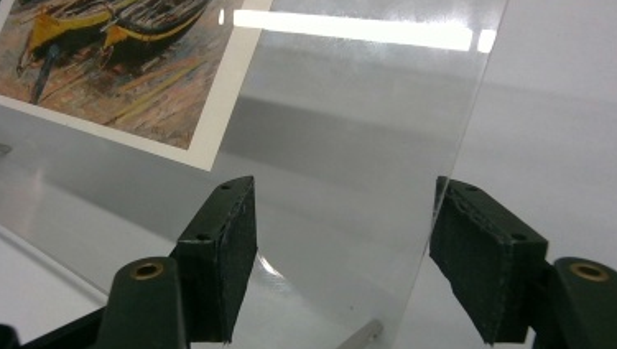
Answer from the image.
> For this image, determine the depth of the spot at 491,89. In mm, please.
219
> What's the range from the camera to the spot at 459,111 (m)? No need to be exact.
0.21
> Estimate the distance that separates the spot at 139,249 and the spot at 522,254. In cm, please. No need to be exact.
19
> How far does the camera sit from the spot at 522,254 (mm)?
68
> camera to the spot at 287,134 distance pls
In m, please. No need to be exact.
0.23
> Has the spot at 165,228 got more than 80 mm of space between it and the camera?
yep
